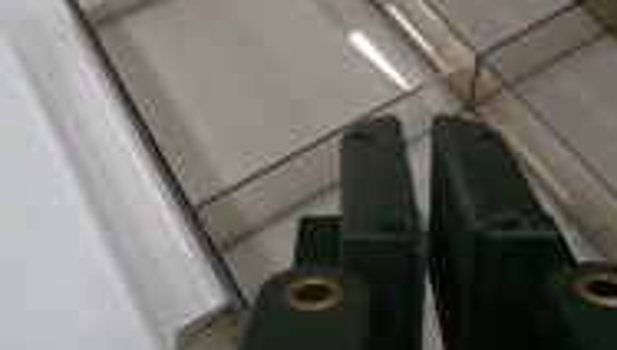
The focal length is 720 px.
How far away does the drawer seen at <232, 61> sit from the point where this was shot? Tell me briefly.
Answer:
Approximately 0.172 m.
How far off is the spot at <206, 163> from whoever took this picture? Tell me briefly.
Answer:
It's roughly 0.157 m from the lens.
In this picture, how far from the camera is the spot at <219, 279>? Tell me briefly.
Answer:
Somewhere near 0.142 m.
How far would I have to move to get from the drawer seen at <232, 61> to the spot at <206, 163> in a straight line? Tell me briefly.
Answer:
It comes to 0.029 m.
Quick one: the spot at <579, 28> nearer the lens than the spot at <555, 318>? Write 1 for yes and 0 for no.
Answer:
0
